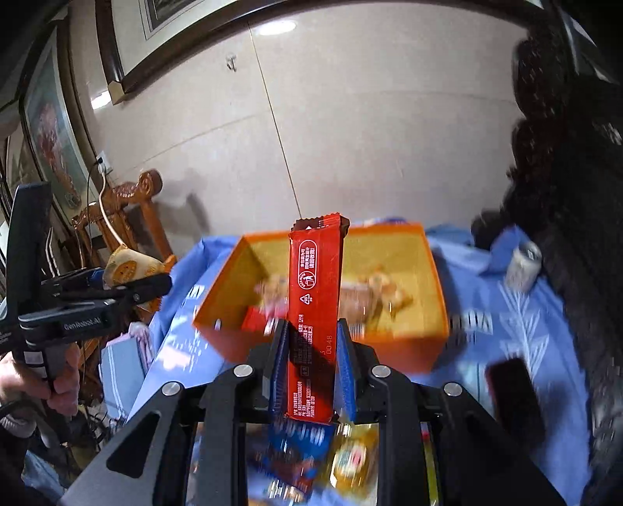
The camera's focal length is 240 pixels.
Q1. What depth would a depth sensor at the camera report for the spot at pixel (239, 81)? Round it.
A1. 14 inches

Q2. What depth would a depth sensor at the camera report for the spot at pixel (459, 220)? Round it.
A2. 18 inches

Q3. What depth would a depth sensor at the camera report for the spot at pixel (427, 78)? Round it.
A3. 11 inches

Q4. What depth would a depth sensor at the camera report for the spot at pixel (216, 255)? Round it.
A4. 24 inches

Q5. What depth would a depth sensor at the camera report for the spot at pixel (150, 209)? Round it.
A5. 18 inches

